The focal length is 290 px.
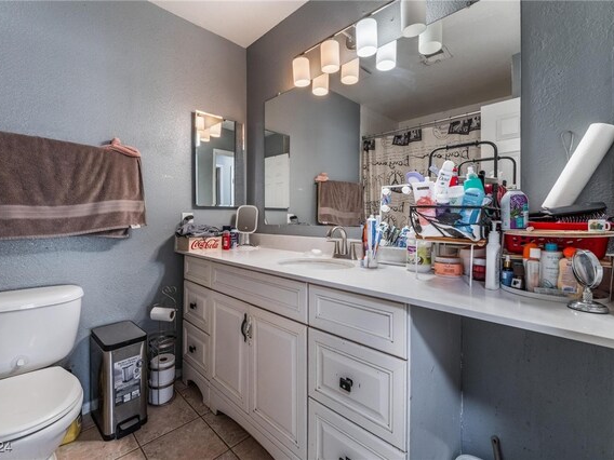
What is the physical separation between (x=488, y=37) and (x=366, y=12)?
676 millimetres

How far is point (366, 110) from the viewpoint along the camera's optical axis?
1574 mm

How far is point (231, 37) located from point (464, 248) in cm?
218

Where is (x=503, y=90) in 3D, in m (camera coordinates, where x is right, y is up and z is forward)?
(0.74, 0.53, 1.12)

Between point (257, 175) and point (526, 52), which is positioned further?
point (257, 175)

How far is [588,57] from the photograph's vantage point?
92cm

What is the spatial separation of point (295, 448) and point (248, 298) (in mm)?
611

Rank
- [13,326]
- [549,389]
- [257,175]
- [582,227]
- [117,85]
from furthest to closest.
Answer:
[257,175] > [117,85] > [13,326] > [549,389] > [582,227]

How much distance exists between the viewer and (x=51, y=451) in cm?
103

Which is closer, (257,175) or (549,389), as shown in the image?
(549,389)

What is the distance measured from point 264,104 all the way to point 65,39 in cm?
117

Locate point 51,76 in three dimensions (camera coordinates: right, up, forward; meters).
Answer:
(-1.31, 0.79, 1.42)

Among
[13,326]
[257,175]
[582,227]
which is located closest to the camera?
[582,227]

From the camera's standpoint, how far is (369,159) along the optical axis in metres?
1.53

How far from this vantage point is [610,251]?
795 mm

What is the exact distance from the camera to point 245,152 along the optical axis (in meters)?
2.28

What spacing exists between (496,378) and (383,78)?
1452 millimetres

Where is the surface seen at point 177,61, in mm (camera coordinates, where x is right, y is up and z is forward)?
(-868, 1133, 1885)

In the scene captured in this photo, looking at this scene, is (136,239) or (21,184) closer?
(21,184)

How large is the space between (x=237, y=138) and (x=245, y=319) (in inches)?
57.5

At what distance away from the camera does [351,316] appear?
94cm

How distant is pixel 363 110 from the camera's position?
159cm

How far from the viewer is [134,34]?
1.71 m
